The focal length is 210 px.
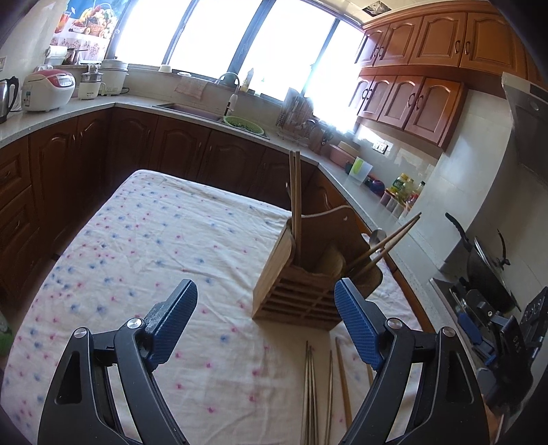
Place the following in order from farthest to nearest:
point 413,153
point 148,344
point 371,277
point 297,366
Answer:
point 413,153 > point 371,277 > point 297,366 > point 148,344

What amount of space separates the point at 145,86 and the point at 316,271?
1.95 m

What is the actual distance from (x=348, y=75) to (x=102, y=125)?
6.786 ft

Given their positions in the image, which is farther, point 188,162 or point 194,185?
point 188,162

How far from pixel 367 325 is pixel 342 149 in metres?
1.80

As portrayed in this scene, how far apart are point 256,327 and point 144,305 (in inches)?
6.15

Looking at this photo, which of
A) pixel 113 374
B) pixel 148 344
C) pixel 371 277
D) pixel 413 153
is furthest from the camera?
pixel 413 153

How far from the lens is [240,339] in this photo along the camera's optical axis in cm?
25.0

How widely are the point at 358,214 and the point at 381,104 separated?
37.50 inches

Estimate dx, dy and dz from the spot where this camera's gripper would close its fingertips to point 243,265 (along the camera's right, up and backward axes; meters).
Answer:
(-0.036, -0.037, -0.240)

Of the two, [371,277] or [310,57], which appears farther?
[310,57]

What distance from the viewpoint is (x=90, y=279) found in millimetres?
212

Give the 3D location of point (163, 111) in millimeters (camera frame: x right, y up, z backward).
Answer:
(-599, 676, -1027)

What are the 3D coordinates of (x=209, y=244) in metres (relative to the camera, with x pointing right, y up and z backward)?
(-0.099, -0.037, -0.378)

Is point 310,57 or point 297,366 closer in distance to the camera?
point 297,366

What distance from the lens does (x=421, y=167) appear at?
1053mm

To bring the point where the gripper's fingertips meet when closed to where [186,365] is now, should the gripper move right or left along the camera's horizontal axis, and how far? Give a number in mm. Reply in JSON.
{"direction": "left", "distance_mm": 88}

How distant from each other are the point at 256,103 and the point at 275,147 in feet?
1.97

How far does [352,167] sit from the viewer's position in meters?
1.19

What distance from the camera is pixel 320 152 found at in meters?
1.65

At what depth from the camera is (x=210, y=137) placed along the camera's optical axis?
1163mm

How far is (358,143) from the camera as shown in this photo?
5.924ft

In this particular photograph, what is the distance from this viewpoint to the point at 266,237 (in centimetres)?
46.9

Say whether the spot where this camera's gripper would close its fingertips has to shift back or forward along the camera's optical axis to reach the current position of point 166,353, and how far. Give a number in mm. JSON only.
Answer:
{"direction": "back", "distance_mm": 62}

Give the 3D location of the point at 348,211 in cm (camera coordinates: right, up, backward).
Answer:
(11.5, 1.8, -27.0)

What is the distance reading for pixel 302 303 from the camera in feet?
0.88

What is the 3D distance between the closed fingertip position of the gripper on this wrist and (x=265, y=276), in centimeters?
16.2
